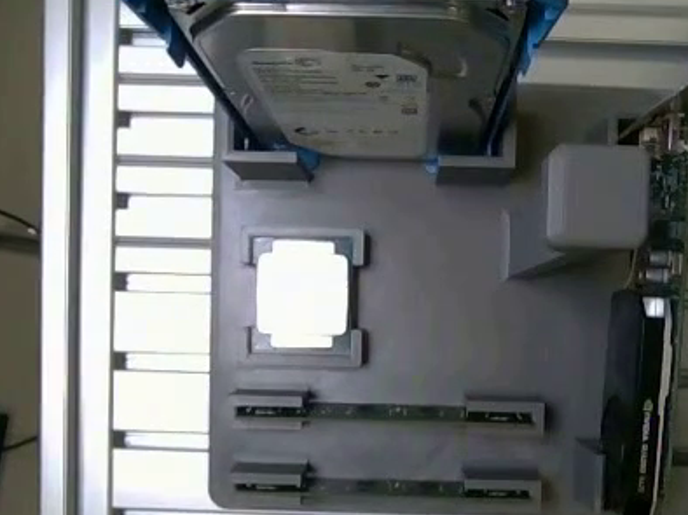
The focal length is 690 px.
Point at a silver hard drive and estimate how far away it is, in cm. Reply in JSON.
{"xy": [348, 75], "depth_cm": 22.5}
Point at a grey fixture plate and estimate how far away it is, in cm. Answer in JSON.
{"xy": [416, 302], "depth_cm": 33.1}
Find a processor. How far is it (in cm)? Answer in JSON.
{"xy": [306, 295], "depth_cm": 31.9}
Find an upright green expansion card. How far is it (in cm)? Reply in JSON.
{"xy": [646, 383], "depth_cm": 25.9}
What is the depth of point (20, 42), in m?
1.189
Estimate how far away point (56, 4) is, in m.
0.335
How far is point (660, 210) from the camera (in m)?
0.262
